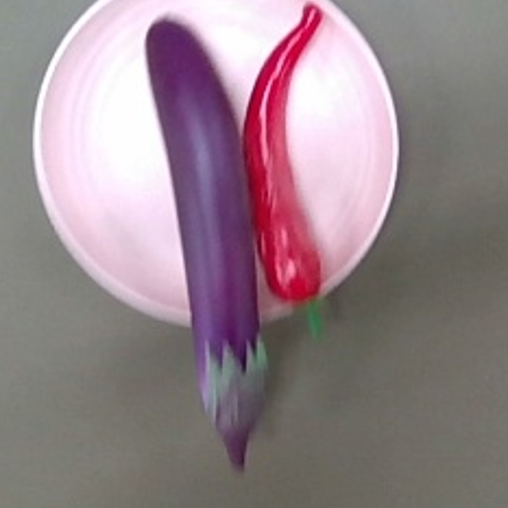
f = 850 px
Reading the image from right to left, which do you come to first, the purple eggplant or the red chili at <291, 260>?
Answer: the red chili
If a scanner read the photo column by column starting from the left, which would it reach first: the red chili at <291, 260> or the purple eggplant?
Answer: the purple eggplant
If a gradient fades the image to black at its bottom edge, which of the purple eggplant or the red chili at <291, 260> would be dimmed more?
Answer: the red chili
